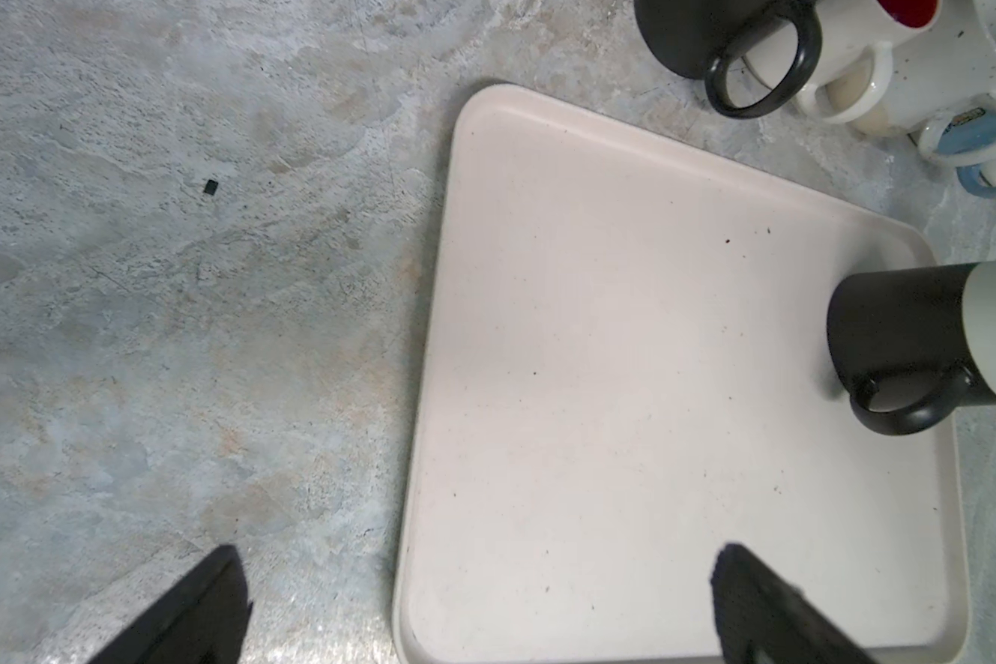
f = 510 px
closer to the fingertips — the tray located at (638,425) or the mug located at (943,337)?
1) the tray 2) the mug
1
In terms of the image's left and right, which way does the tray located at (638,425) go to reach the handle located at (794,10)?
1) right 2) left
1
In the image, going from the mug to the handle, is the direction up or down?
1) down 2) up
2
